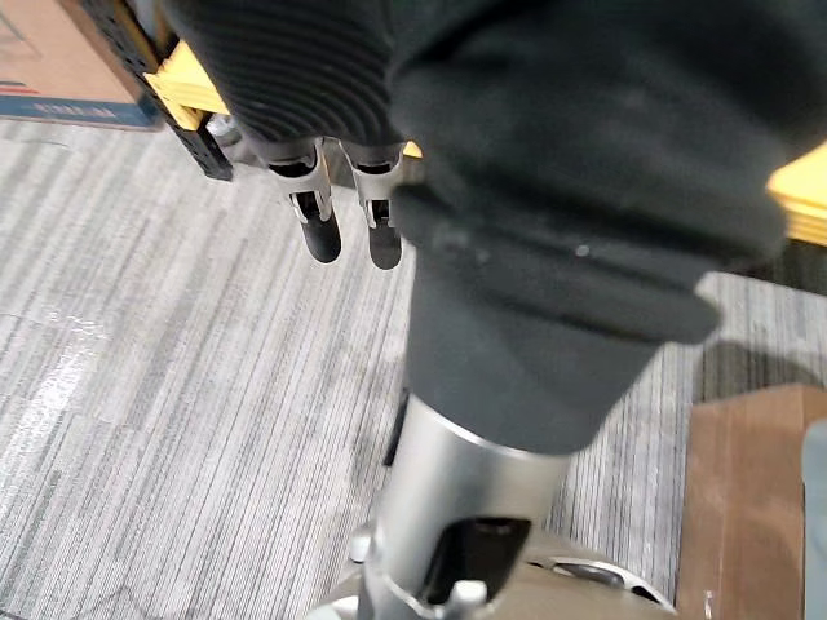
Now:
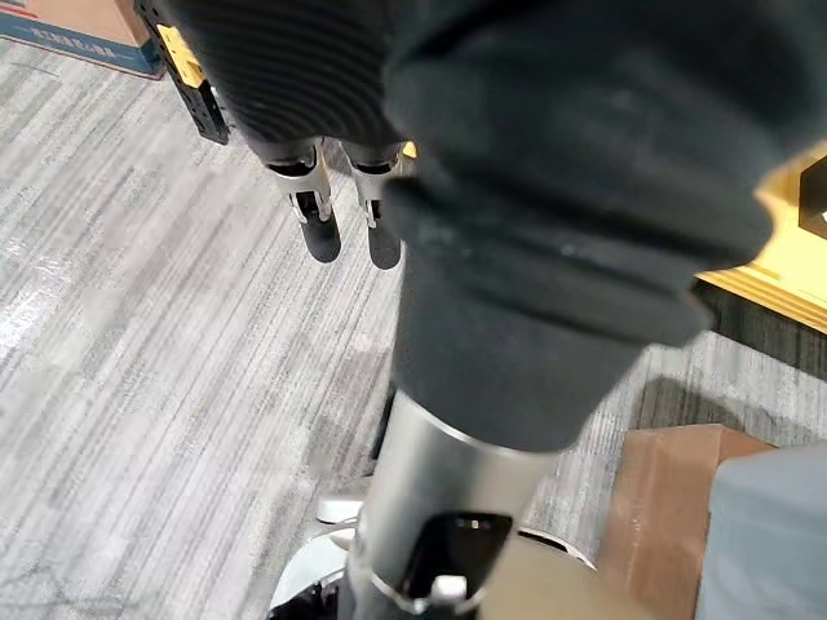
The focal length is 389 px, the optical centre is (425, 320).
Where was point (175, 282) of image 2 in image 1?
[203, 323]
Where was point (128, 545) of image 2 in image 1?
[195, 589]
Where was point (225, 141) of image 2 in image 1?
[230, 177]
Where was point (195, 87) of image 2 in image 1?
[193, 130]
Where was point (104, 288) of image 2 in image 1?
[138, 340]
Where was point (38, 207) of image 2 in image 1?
[67, 272]
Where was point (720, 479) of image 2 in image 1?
[811, 444]
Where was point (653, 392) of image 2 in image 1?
[713, 359]
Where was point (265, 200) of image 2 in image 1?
[277, 229]
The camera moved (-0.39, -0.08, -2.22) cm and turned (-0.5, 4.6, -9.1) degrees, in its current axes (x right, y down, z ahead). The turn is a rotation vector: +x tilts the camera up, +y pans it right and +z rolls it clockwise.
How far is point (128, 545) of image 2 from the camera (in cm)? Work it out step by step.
In image 1: (195, 589)
Lens distortion: small
Corrected for the turn = (195, 589) rotated by (0.5, -4.6, 9.1) degrees = (110, 555)
Shift in x = 110 − 128 = -18 px
Pixels from centre = 110 − 425 = -315 px
Depth = (focal length × move right − pixels from centre × move ahead) ÷ shift = (389 × (-0.39) − (-315) × (-2.22)) ÷ (-18) = (-151.71 − 699.3) ÷ (-18) = -851.01 ÷ (-18) = 47.3 cm
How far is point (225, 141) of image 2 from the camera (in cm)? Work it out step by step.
In image 1: (230, 177)
Lens distortion: small
Corrected for the turn = (230, 177) rotated by (0.5, -4.6, 9.1) degrees = (216, 134)
Shift in x = 216 − 225 = -9 px, too small to triangulate
Depth by eye ≈ 67.9 cm
